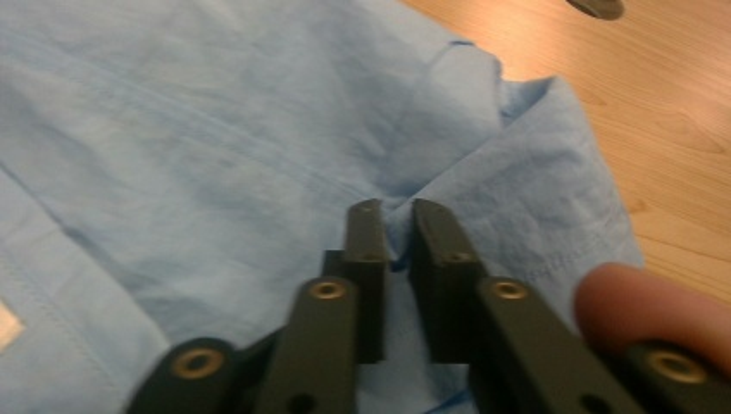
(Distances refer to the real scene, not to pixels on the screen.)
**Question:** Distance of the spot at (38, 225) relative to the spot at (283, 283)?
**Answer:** About 63 mm apart.

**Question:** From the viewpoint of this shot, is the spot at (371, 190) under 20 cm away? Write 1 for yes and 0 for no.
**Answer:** 1

